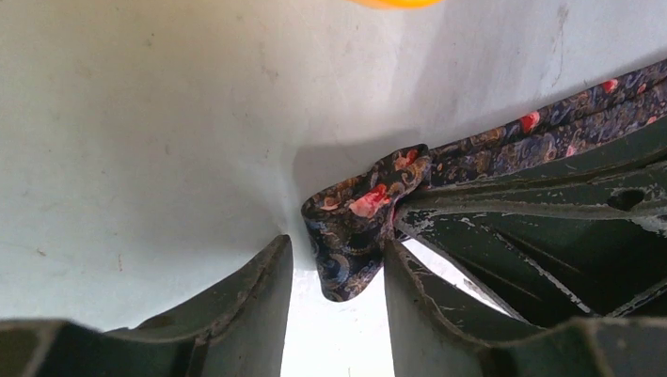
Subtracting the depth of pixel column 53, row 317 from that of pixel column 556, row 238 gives 2.1 centimeters.
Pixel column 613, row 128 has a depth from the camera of 26.4 centimeters.
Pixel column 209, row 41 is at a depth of 11.6 centimeters.
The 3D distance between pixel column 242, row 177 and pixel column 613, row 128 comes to 25.4 centimeters.
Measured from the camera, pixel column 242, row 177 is 13.5 centimeters away.
